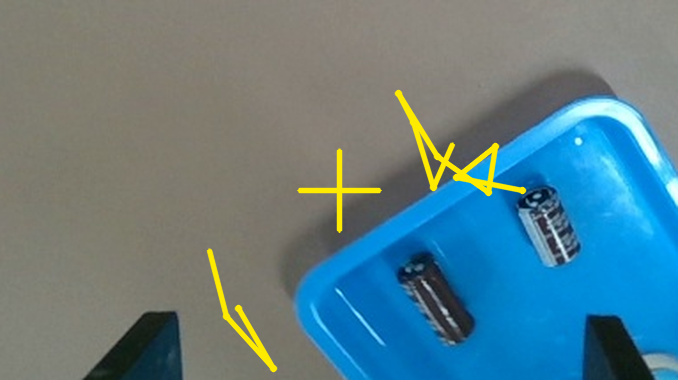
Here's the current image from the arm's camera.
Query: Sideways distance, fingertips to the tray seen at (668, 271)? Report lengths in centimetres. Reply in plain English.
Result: Roughly 18.7 cm to the right for the tray seen at (668, 271).
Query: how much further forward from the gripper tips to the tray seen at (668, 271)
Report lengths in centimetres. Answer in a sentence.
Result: I'd say 32.7 cm.
